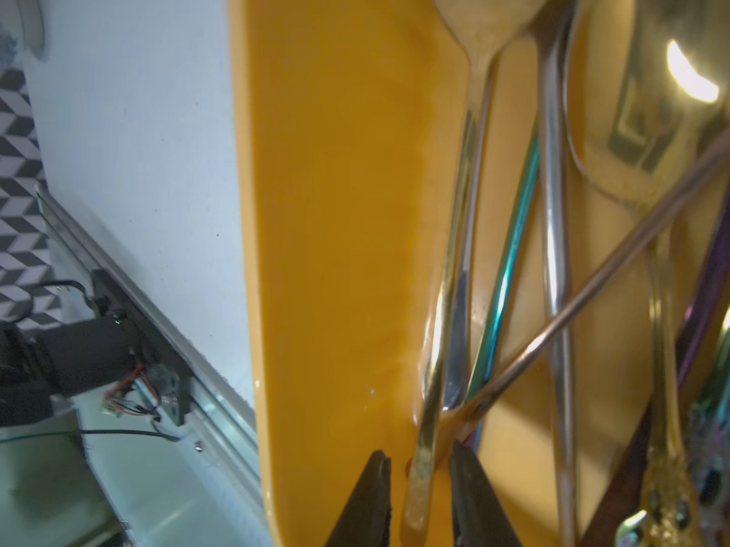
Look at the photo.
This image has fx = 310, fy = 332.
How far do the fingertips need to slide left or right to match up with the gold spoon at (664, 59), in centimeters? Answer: right by 5.5 centimetres
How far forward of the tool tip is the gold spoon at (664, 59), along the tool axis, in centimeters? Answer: 2.1 centimetres
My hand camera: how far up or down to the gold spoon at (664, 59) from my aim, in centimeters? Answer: up by 9.9 centimetres
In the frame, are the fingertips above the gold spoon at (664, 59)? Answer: no
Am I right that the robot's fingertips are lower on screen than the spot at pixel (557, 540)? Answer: no
